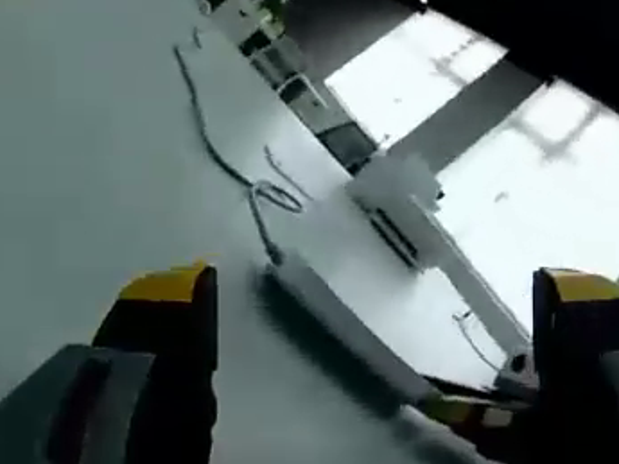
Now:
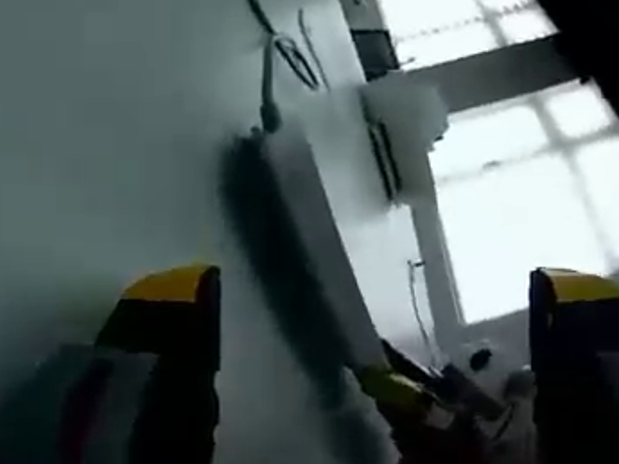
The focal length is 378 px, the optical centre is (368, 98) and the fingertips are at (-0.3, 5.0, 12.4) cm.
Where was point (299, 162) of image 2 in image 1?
[309, 279]
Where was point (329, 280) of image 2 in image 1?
[361, 347]
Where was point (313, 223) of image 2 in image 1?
[336, 313]
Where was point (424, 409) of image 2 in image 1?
[479, 414]
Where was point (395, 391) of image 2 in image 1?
[450, 408]
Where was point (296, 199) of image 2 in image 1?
[317, 299]
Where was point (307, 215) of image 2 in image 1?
[330, 309]
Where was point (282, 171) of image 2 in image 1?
[301, 287]
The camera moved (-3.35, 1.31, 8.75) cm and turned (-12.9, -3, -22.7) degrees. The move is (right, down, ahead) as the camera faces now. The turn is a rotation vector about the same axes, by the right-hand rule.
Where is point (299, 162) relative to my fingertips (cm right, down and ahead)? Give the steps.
Same point in image 1: (309, 279)
Lens distortion: too large to triangulate
Depth ≈ 20.4 cm
Right of the camera ≈ -3.8 cm
Down from the camera ≈ 3.6 cm
From the fingertips = (right, down, depth) - fingertips = (-3.8, 3.6, 20.4) - (-0.3, 5.0, 12.4) = (-3.5, -1.4, 8.0) cm
Between the fingers? no
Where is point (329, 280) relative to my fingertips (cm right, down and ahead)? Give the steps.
Same point in image 1: (361, 347)
Lens distortion: too large to triangulate
Depth ≈ 21.4 cm
Right of the camera ≈ -2.4 cm
Down from the camera ≈ 11.3 cm
From the fingertips = (right, down, depth) - fingertips = (-2.4, 11.3, 21.4) - (-0.3, 5.0, 12.4) = (-2.1, 6.3, 9.0) cm
Between the fingers? no
